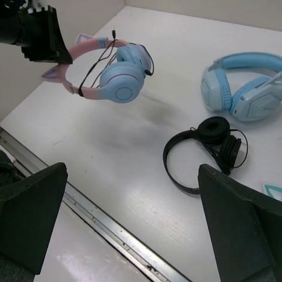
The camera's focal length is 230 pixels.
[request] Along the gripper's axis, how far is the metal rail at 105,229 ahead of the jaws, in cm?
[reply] 8.5 cm
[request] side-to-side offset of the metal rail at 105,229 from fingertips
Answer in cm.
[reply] 6.7 cm left
